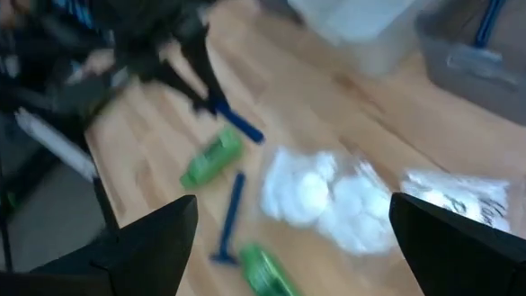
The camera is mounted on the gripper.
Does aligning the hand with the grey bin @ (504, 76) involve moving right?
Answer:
yes
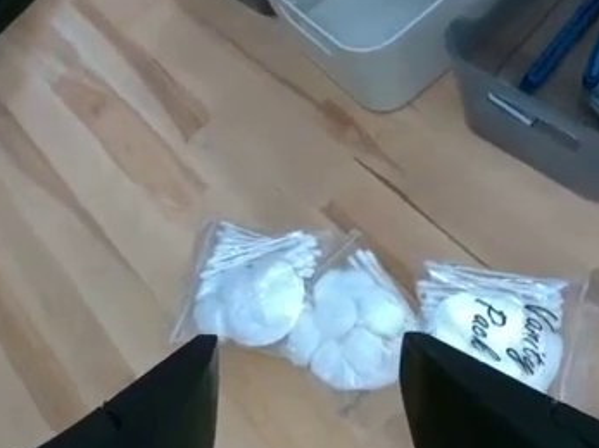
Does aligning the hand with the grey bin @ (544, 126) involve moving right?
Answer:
yes
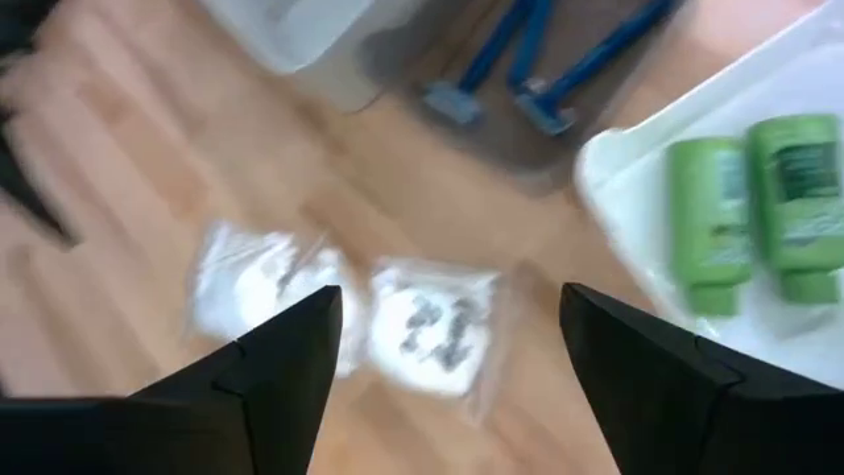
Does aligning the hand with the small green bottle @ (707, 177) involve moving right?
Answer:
yes
